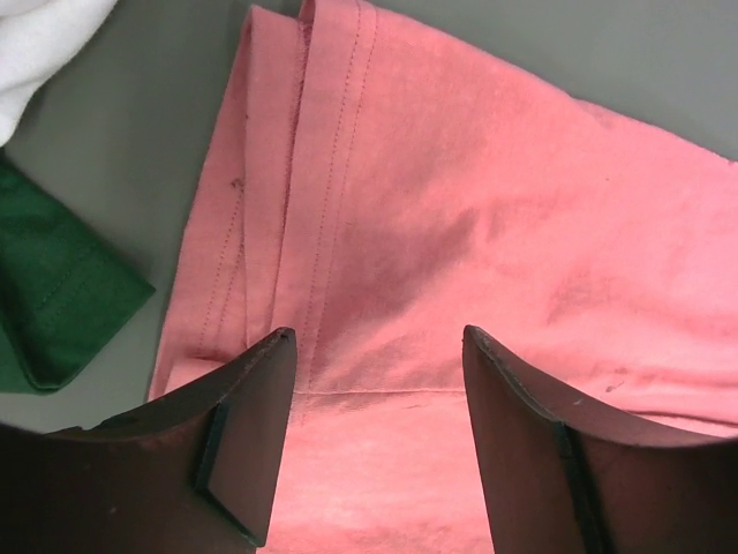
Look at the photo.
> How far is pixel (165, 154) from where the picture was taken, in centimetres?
15.4 centimetres
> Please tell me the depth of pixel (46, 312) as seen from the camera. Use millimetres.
155 millimetres
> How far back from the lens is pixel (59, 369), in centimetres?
16.0 centimetres
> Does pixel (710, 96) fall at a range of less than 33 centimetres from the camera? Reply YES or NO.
YES
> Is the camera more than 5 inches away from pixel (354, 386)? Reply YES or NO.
YES
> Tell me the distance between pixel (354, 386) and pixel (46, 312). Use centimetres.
11.7 centimetres
